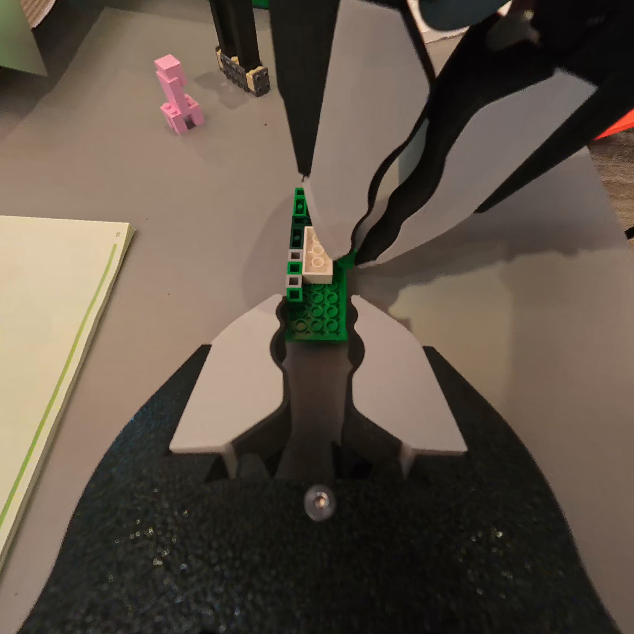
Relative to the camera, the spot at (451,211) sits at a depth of 10 centimeters.
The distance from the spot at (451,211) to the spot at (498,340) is 10 centimeters.
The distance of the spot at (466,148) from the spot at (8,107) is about 34 centimeters.
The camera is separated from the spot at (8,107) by 21 centimeters.
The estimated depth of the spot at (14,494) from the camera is 12 centimeters.
